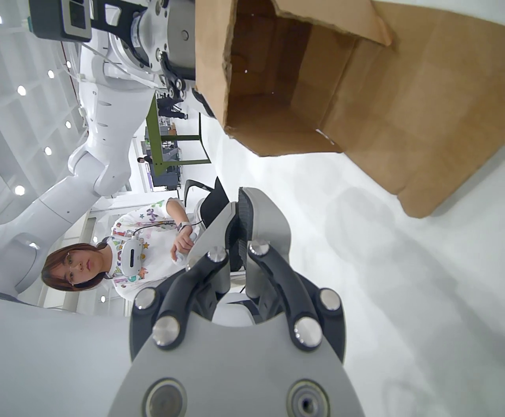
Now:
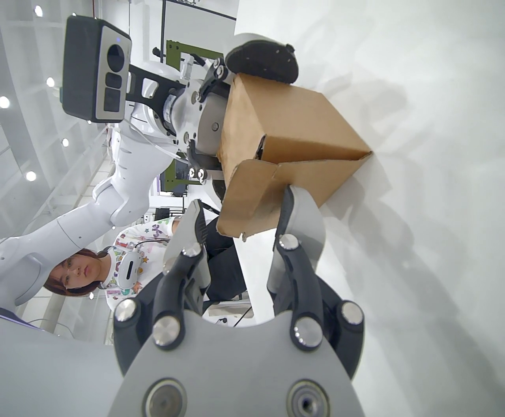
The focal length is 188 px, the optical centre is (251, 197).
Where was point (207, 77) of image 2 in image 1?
out of view
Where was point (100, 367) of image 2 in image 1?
[111, 340]
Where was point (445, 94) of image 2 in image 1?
out of view
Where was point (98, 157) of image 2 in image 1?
hidden
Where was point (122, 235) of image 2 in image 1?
[118, 224]
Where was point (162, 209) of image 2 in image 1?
hidden
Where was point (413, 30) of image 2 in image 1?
out of view
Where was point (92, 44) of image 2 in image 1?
out of view
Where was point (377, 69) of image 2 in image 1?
out of view
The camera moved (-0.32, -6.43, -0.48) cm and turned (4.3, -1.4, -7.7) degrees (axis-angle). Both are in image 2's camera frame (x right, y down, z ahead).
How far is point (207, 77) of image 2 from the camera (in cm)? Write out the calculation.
In image 1: out of view, so can't triangulate
Estimated depth ≈ 15.3 cm
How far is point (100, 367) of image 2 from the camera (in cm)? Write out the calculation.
In image 1: (111, 340)
Lens distortion: too large to triangulate
Estimated depth ≈ 29.1 cm
